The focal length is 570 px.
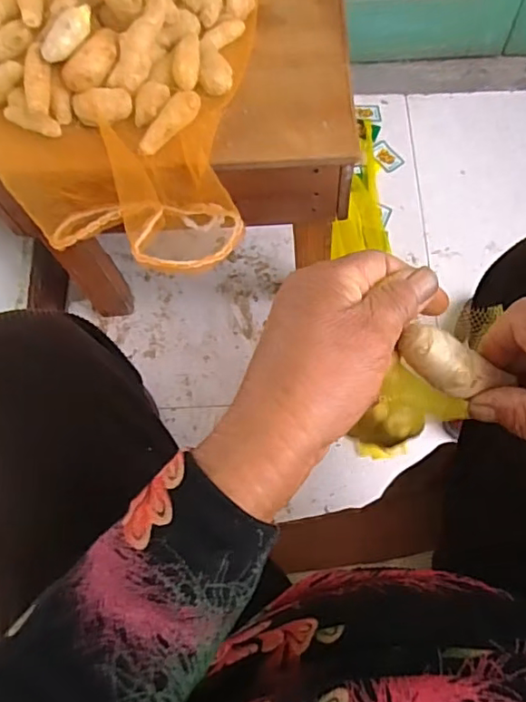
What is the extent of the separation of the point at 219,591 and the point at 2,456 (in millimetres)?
221

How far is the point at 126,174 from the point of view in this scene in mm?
549

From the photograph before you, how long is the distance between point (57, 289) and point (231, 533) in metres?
0.823

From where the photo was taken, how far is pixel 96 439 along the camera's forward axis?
16.77 inches

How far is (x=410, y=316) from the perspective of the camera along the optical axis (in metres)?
0.255

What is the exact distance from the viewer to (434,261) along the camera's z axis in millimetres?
940

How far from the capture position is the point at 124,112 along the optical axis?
558mm

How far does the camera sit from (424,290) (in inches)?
10.30

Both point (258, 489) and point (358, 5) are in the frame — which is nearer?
point (258, 489)

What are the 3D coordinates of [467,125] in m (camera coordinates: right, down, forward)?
(0.386, -0.425, 1.039)

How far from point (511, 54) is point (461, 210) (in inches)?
15.52

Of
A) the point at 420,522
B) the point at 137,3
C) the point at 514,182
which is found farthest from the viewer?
the point at 514,182

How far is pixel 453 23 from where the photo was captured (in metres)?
1.026

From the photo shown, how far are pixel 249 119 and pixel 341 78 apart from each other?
0.105m

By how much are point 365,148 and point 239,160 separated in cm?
53.8

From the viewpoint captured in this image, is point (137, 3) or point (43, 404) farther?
point (137, 3)

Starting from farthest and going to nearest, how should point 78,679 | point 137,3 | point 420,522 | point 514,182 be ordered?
point 514,182 > point 137,3 > point 420,522 > point 78,679

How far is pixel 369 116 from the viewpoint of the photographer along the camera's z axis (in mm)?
1053

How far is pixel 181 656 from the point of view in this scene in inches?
8.93

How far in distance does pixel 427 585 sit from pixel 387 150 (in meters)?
0.864

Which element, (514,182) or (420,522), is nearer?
(420,522)

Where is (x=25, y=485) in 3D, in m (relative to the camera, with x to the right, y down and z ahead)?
(-0.155, 0.089, 0.391)

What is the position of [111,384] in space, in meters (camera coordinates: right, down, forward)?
(-0.116, 0.025, 0.450)
